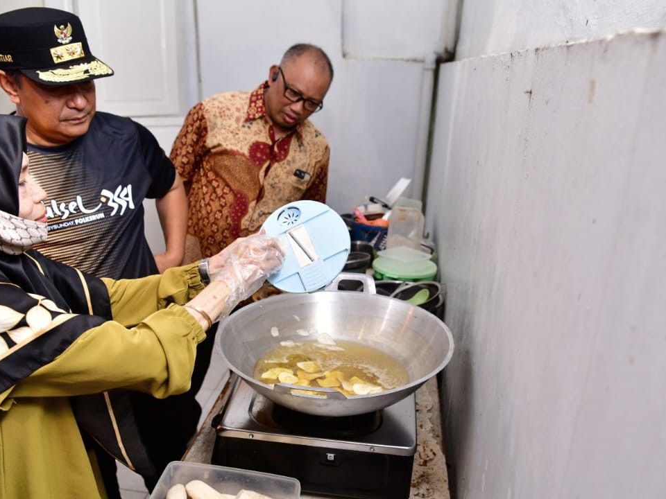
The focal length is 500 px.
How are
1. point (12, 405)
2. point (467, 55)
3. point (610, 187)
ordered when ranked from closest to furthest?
point (610, 187) < point (12, 405) < point (467, 55)

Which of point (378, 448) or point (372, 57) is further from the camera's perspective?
point (372, 57)

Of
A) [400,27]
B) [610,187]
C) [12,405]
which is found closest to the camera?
[610,187]

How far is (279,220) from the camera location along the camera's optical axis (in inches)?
53.9

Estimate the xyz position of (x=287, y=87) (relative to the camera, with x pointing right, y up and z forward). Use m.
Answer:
(-0.20, 0.70, 2.16)

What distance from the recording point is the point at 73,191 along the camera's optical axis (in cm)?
154

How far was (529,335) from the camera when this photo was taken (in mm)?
720

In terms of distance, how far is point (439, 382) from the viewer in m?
1.72

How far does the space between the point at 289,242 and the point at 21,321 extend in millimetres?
660

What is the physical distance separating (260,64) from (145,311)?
246 cm

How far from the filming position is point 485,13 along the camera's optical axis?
179 cm

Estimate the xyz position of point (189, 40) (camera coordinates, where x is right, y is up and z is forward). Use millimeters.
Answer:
(-977, 1418, 3396)

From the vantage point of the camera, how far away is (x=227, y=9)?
330cm

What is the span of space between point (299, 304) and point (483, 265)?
1.65 ft

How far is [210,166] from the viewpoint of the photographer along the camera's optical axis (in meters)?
2.34

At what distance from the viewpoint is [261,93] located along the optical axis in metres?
2.33

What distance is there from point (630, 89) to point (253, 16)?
10.7 ft

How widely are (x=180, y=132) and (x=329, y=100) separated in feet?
4.16

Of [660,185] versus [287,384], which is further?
[287,384]

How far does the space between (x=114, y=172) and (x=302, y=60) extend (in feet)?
3.06

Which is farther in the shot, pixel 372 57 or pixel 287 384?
pixel 372 57

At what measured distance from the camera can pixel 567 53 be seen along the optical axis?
24.5 inches

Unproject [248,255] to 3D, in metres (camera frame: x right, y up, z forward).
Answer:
(-0.21, -0.01, 1.25)
